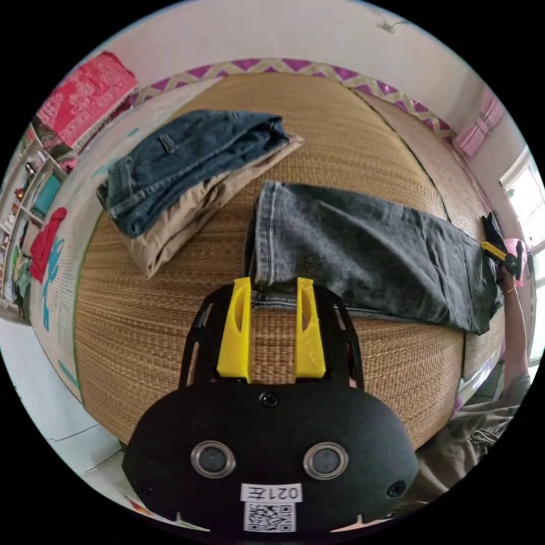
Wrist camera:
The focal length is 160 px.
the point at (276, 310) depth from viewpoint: 11 in.
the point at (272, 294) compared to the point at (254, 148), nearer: The point at (272, 294).
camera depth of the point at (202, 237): 12 in.
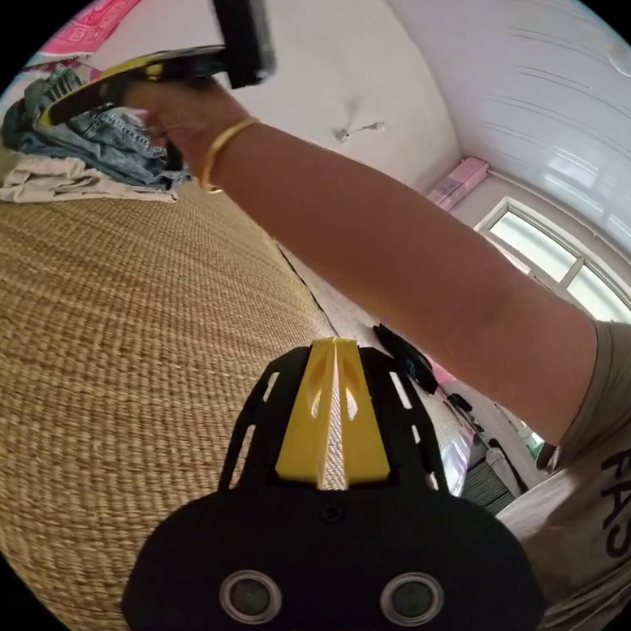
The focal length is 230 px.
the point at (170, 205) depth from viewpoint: 21 in.
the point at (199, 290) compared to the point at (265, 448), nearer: The point at (265, 448).
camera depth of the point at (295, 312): 25 in.
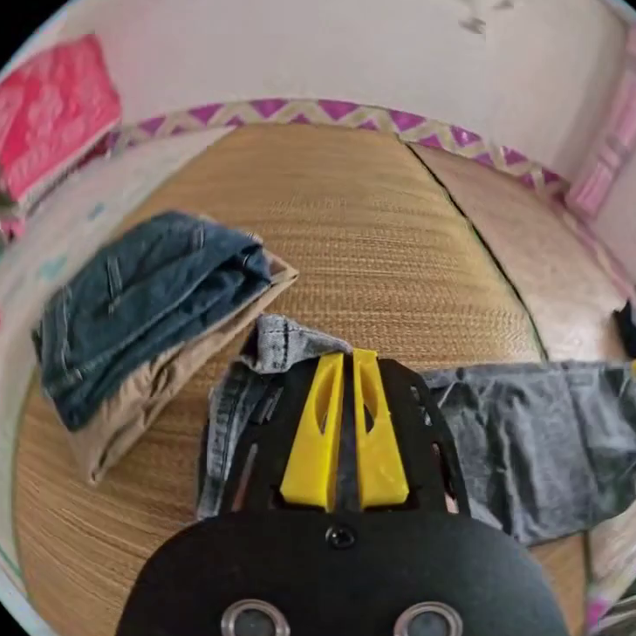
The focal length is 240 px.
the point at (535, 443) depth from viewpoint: 12 in.
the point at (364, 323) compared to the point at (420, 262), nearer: The point at (364, 323).
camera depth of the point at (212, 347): 16 in.
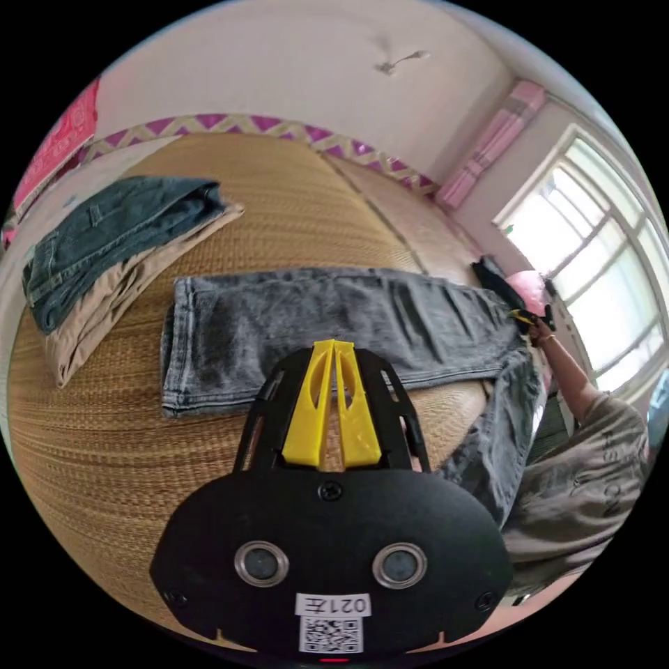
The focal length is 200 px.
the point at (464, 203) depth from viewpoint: 76 in.
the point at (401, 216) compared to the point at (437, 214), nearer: The point at (401, 216).
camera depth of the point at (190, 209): 11 in.
